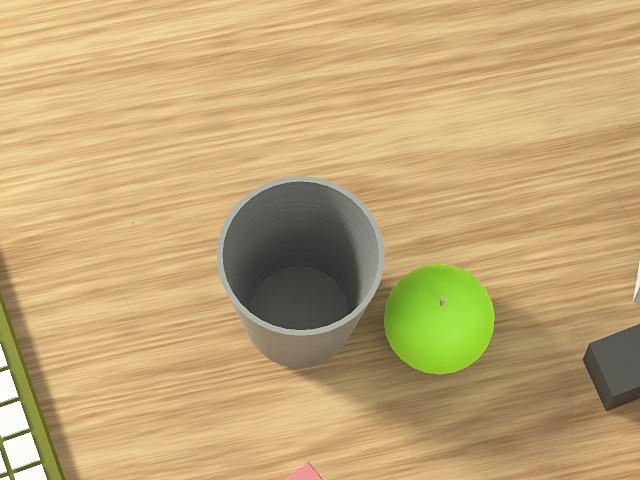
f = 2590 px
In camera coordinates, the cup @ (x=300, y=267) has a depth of 5 feet.
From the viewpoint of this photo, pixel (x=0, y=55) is 5 feet away.
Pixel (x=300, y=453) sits 5 feet from the camera.
